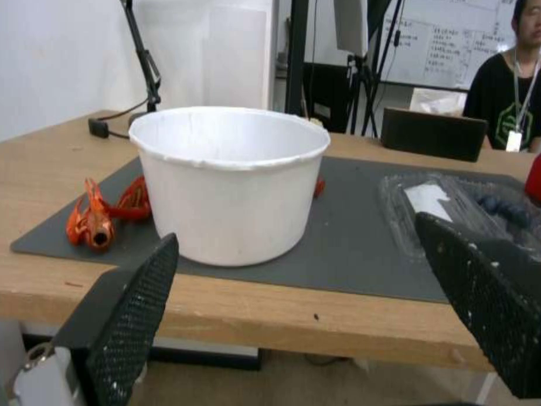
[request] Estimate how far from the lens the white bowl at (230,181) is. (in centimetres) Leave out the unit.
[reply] 24.2
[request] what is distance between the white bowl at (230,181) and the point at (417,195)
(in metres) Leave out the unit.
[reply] 0.295
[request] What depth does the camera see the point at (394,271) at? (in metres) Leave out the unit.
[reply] 0.303
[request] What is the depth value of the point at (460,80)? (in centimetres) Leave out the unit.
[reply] 243.8
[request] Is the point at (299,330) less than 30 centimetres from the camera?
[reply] Yep.
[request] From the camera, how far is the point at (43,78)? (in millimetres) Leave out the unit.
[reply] 841
